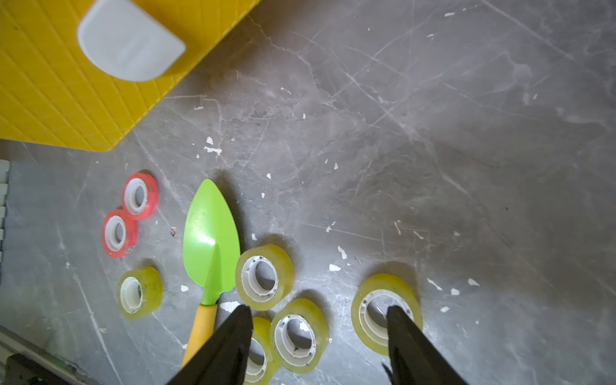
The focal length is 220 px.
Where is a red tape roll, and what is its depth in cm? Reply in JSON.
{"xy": [140, 181], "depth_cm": 25.4}
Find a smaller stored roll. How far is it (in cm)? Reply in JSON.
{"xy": [140, 285], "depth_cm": 23.1}
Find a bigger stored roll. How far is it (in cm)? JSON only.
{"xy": [383, 285], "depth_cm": 15.3}
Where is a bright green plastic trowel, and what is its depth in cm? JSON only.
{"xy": [210, 231], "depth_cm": 21.8}
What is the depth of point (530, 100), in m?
0.142
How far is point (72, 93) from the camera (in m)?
0.117
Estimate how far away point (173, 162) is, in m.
0.247
